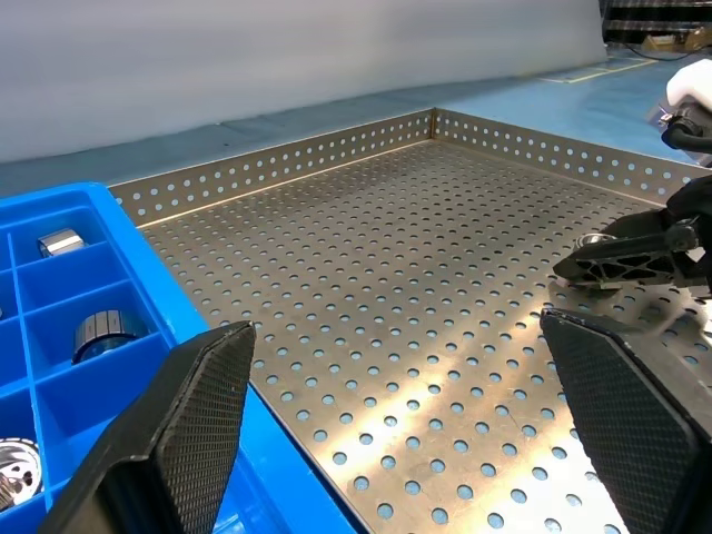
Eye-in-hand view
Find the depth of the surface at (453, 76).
0.809 metres.
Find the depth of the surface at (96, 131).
0.514 metres.
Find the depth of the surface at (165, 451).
0.061 metres.
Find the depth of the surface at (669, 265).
0.239 metres.
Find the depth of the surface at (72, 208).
0.292 metres.
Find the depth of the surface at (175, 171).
0.380 metres.
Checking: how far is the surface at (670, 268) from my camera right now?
0.240 metres.
